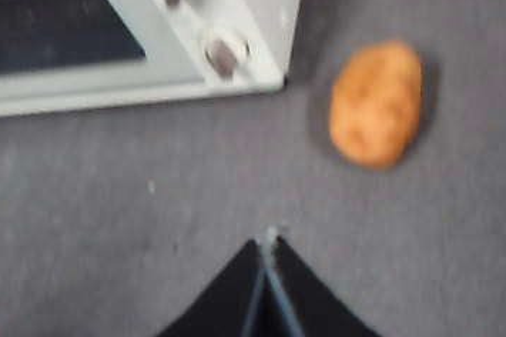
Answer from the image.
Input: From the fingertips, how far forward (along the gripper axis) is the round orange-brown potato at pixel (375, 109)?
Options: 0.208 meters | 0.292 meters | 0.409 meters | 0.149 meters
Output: 0.292 meters
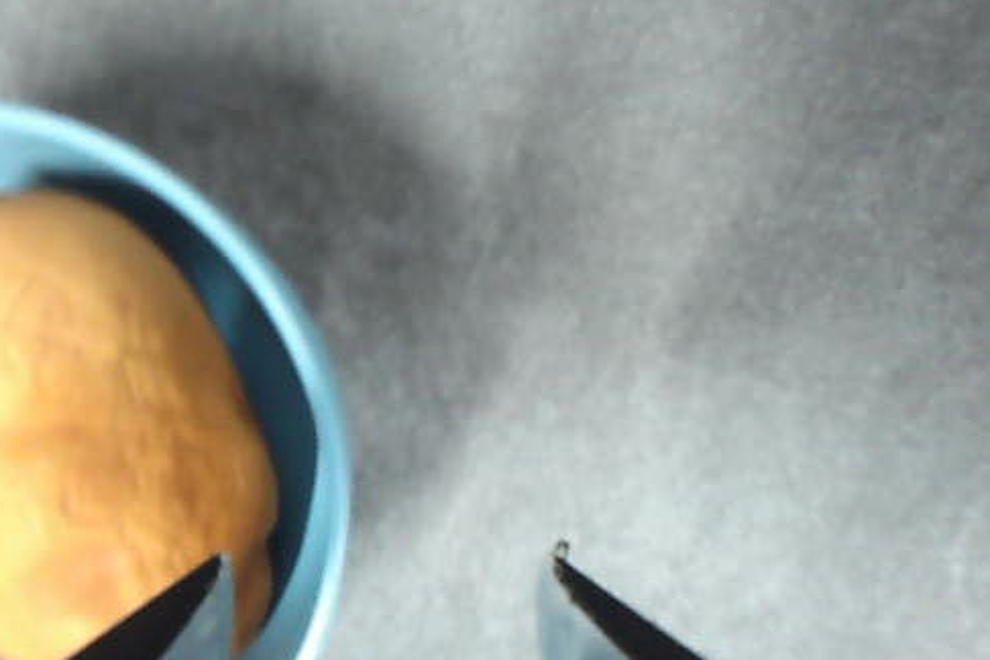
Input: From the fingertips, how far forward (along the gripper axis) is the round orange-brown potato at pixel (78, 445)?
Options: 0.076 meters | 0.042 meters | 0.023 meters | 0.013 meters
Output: 0.023 meters
